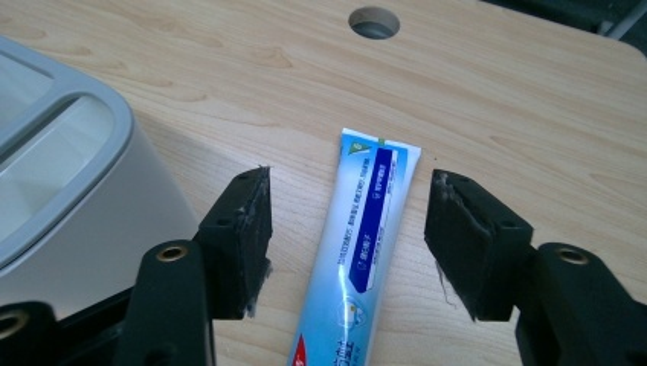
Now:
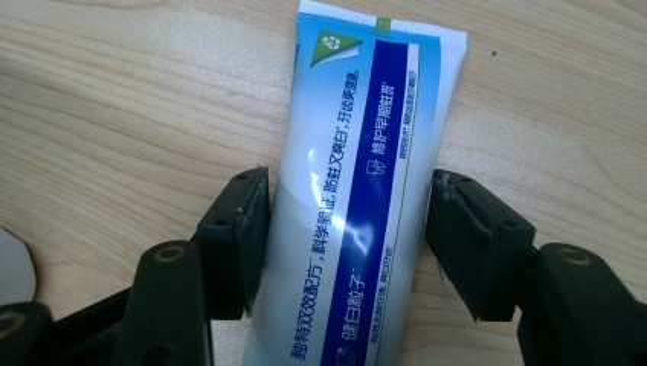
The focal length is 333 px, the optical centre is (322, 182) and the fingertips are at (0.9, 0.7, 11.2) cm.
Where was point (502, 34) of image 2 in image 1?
[439, 151]
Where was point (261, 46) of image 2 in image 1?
[322, 147]
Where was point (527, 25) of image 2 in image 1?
[451, 147]
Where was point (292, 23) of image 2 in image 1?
[338, 139]
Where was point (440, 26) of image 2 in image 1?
[408, 144]
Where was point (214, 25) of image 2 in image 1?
[300, 136]
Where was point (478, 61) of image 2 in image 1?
[427, 161]
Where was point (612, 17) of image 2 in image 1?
[492, 148]
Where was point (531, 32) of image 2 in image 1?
[453, 151]
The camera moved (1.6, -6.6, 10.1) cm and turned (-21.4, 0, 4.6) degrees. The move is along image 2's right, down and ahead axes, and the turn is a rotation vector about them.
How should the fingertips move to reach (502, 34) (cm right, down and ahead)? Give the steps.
In image 1: (439, 151)
Lens distortion: small
With the camera's turn undone = (439, 151) rotated by (21.4, 0, -4.6) degrees = (445, 3)
Disparity in x = 445 - 502 = -57 px
Pixels from centre = 445 - 322 = 123 px
Depth = (focal length × move right - pixels from centre × move ahead) / disparity = (333 × 1.6 - 123 × 10.1) / (-57) = (532.8 - 1242.3) / (-57) = -709.5 / (-57) = 12.4 cm
Right of the camera = (x - centre x) × depth / focal length = (502 - 322) × 12.4 / 333 = 6.7 cm
Down from the camera = (y - centre y) × depth / focal length = (34 - 182) × 12.4 / 333 = -5.5 cm
From the fingertips = (right, down, depth) - fingertips = (6.7, -5.5, 12.4) - (0.9, 0.7, 11.2) = (5.8, -6.2, 1.2) cm
Would the fingertips close on that exact spot? no
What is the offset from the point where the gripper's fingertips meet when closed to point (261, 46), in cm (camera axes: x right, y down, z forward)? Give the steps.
In image 1: (322, 147)
Lens distortion: small
With the camera's turn undone = (322, 147) rotated by (21.4, 0, -4.6) degrees = (313, 10)
Disparity in x = 313 - 261 = 52 px
Pixels from centre = 313 - 322 = -9 px
Depth = (focal length × move right - pixels from centre × move ahead) / disparity = (333 × 1.6 - (-9) × 10.1) / 52 = (532.8 - (-90.9)) / 52 = 623.7 / 52 = 12.0 cm
Right of the camera = (x - centre x) × depth / focal length = (261 - 322) × 12.0 / 333 = -2.2 cm
Down from the camera = (y - centre y) × depth / focal length = (46 - 182) × 12.0 / 333 = -4.9 cm
From the fingertips = (right, down, depth) - fingertips = (-2.2, -4.9, 12.0) - (0.9, 0.7, 11.2) = (-3.1, -5.6, 0.8) cm
Would the fingertips close on that exact spot? no
